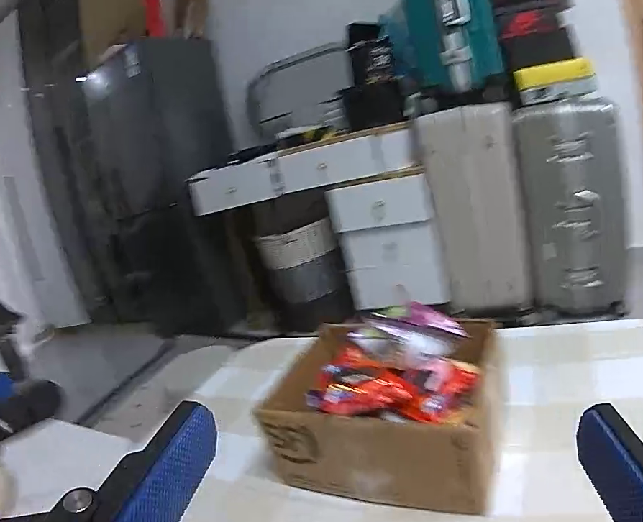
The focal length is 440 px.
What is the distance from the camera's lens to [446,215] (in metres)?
1.417

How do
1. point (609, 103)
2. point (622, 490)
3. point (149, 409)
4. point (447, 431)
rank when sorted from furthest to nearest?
1. point (149, 409)
2. point (609, 103)
3. point (447, 431)
4. point (622, 490)

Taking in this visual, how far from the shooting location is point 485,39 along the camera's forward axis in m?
1.246

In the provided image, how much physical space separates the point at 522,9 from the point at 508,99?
0.338 meters

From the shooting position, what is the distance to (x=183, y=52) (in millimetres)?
1968

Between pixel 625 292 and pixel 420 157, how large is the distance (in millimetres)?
822

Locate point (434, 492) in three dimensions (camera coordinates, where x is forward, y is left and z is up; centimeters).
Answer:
(30.6, -8.4, -18.3)

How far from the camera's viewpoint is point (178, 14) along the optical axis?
6.841 ft

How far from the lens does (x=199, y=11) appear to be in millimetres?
2062

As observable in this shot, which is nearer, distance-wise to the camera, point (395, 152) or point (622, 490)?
point (622, 490)

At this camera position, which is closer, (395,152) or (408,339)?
(408,339)

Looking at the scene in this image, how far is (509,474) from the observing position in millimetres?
328

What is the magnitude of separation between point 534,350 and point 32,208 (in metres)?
3.244

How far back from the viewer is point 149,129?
6.273 ft

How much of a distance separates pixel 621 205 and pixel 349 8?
57.55 inches

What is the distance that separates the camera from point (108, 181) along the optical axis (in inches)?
86.37

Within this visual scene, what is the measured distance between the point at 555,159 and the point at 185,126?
5.360 ft

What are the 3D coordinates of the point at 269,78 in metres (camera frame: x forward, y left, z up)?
(2.094, 0.287, 0.915)

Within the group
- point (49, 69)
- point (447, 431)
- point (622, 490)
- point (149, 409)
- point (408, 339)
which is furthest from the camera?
point (49, 69)

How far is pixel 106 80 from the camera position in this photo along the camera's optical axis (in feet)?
6.391

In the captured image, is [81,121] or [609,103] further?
[81,121]

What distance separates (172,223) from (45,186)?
1.338m

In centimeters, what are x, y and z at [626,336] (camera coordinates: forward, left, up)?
(45.0, -37.6, -9.2)
